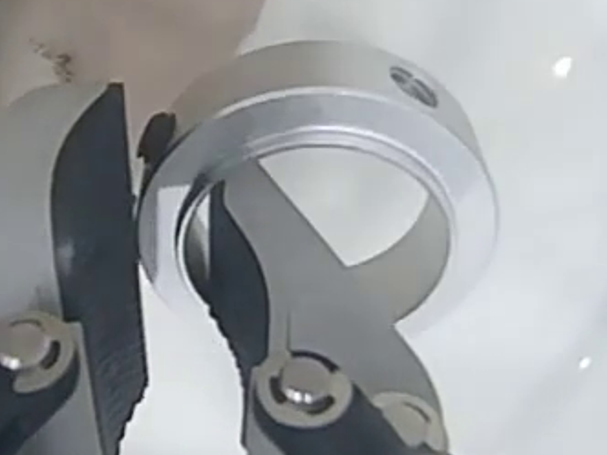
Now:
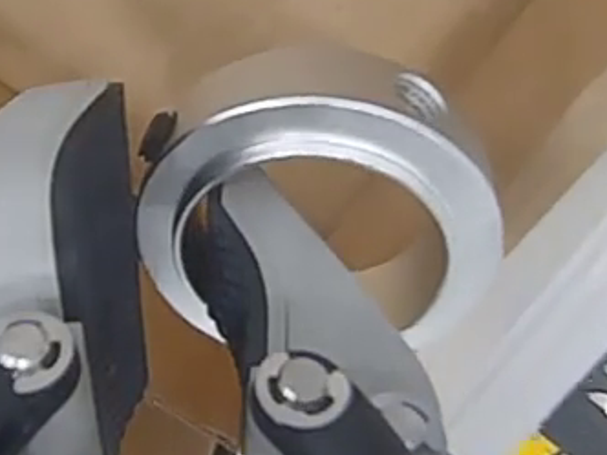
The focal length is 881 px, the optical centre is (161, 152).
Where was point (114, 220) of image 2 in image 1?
on the gripper
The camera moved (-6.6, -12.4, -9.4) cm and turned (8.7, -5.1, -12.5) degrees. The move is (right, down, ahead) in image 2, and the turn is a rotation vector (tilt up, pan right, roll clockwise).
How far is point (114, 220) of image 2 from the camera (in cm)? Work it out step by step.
Match in image 1: it moves with the camera, so can't triangulate
Depth by eye ≈ 11.2 cm
